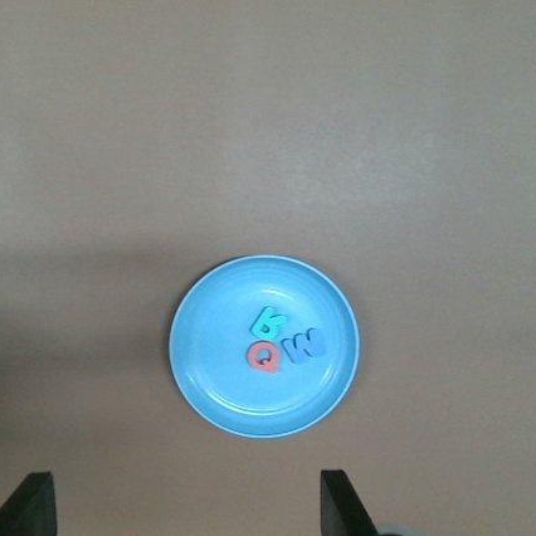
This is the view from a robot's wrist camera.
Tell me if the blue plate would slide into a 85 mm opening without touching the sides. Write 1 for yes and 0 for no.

0

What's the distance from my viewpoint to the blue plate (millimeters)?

522

